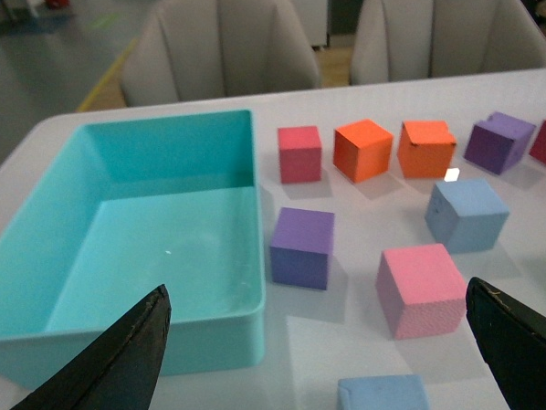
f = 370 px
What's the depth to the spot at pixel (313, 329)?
Its depth is about 349 mm.

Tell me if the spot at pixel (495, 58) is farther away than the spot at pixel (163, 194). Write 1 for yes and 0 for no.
1

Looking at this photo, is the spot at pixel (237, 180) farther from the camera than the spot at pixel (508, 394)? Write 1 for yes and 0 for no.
1

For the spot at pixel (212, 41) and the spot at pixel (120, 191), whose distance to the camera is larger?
Probably the spot at pixel (212, 41).

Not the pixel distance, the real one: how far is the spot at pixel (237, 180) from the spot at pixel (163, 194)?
About 107 mm apart.

